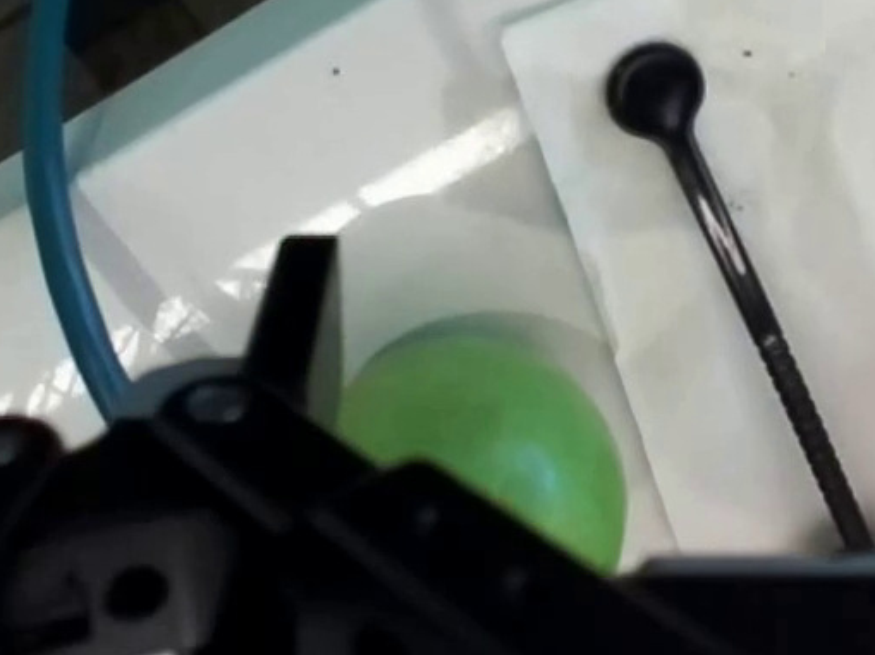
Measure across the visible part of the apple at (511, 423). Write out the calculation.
True size: about 6.1 cm
Edges: (373, 356), (622, 477)
Size in the image = sqrt((622 - 373)^2 + (477 - 356)^2) = 277 px
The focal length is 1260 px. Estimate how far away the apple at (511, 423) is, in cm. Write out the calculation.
Distance = focal length * true size / size in the image = 1260 * 6.1 / 277 = 27.7 cm
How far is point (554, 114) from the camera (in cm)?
27.2
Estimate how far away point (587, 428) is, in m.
0.275
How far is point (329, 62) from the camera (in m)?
0.266
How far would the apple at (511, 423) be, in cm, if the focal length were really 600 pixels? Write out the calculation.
Distance = focal length * true size / size in the image = 600 * 6.1 / 277 = 13.2 cm
